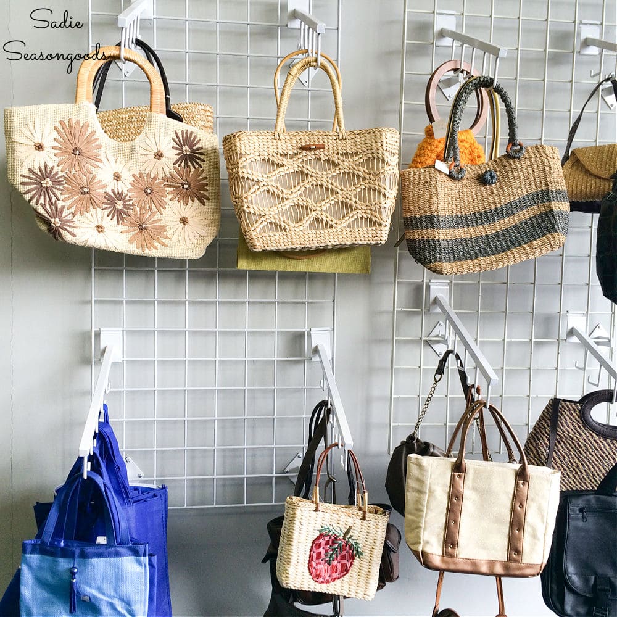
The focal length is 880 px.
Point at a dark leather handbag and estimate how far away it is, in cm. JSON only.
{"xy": [416, 442], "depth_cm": 197.0}
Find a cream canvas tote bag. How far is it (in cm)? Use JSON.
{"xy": [480, 510], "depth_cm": 175.1}
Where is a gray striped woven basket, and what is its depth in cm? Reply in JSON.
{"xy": [485, 202], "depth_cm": 186.1}
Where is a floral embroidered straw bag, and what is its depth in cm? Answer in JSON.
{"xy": [115, 174], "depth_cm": 181.0}
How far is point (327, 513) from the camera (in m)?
1.79
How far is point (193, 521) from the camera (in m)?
2.12
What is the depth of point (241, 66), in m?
2.02
